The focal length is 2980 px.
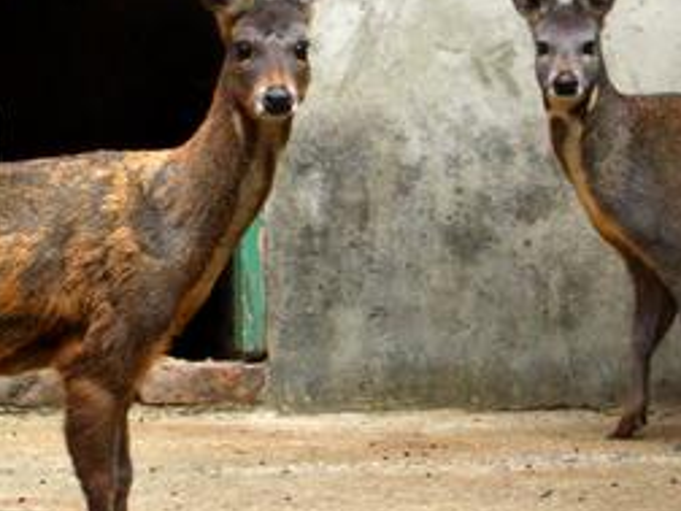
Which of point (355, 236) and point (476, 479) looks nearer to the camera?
point (476, 479)

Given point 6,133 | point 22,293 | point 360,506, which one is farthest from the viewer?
point 6,133

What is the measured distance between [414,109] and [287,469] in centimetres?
250

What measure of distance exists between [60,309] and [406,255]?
17.1 ft

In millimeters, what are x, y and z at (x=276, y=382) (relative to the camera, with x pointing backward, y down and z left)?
(-12839, 548, 274)

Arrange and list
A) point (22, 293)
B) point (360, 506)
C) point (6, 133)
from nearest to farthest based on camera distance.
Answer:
point (22, 293), point (360, 506), point (6, 133)

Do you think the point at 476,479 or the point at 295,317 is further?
the point at 295,317

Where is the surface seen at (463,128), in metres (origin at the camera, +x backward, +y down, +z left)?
(-12.84, -0.55, -0.53)

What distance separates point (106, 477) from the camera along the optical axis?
25.2 feet

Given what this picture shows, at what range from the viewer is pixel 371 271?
506 inches

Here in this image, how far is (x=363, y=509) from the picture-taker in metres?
9.65

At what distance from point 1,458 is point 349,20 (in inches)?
106

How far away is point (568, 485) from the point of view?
33.6 ft

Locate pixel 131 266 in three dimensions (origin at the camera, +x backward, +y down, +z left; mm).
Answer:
(-7748, 28, 546)

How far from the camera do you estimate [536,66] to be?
12.0 metres

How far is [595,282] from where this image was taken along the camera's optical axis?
12.8 meters

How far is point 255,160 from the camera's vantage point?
7967 millimetres

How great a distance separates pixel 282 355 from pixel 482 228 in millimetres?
1022

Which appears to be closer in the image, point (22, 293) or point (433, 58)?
point (22, 293)

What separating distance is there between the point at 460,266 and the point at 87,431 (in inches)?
209

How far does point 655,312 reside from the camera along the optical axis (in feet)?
39.6

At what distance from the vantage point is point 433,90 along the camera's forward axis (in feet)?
42.2

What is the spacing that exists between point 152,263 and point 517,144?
5.24 meters
